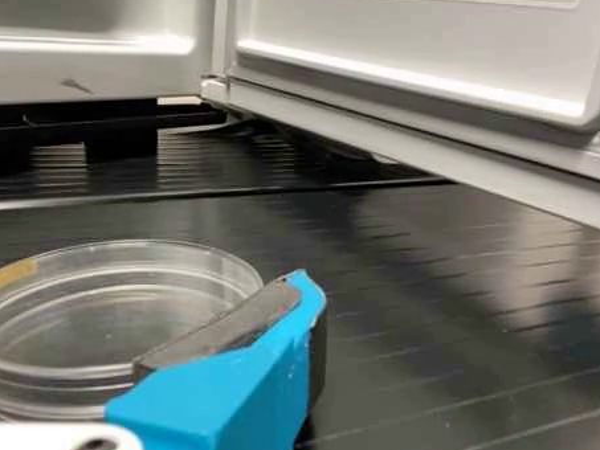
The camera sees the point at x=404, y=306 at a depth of 25.6 cm.
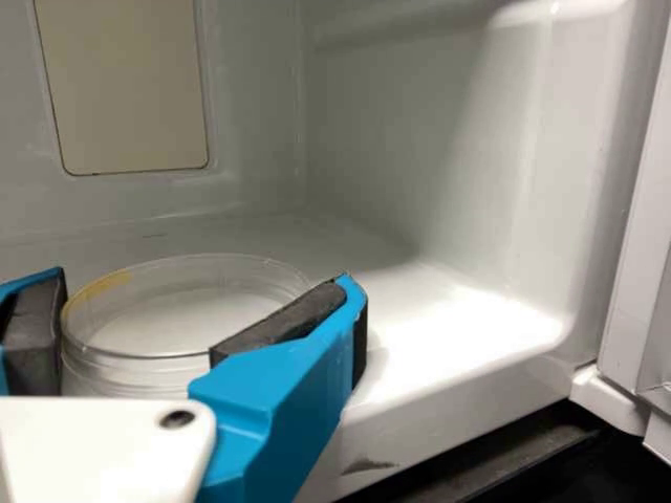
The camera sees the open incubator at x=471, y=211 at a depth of 22.9 cm.
